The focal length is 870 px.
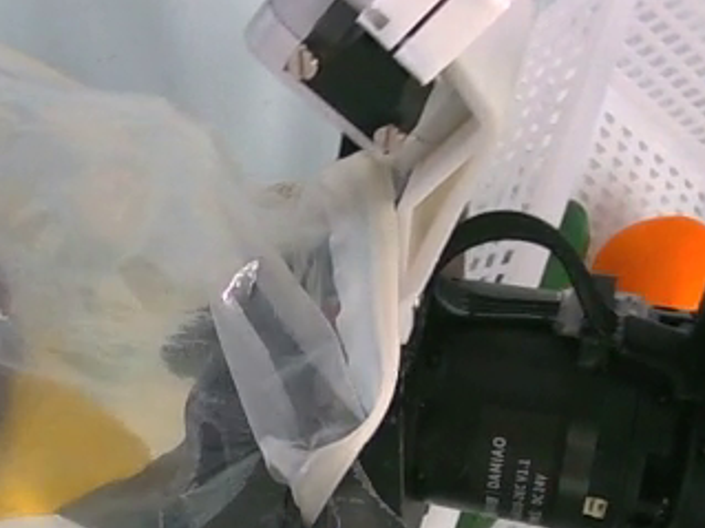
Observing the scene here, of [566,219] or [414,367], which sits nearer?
[414,367]

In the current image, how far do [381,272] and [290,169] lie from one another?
224 millimetres

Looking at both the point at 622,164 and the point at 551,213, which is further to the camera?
the point at 622,164

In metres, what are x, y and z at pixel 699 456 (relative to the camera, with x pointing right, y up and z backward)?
(0.071, -0.039, -0.177)

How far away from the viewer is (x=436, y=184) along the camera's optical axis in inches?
6.16

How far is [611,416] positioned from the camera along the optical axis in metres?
0.182

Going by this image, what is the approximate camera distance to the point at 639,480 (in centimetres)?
18.1

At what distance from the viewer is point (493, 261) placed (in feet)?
1.150

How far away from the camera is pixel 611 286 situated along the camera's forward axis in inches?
7.64

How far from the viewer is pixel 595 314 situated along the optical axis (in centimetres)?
18.7

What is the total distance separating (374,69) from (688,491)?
10.7 cm

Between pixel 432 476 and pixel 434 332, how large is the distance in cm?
3.2

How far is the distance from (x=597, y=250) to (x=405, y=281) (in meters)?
0.345

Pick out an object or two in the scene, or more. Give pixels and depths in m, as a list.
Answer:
- orange ball (657, 259): 0.436 m

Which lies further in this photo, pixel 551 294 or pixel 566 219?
pixel 566 219

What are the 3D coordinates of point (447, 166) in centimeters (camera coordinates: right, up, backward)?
(1.7, 1.7, -15.6)

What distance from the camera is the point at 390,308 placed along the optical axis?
0.488ft

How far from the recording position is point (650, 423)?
0.590ft
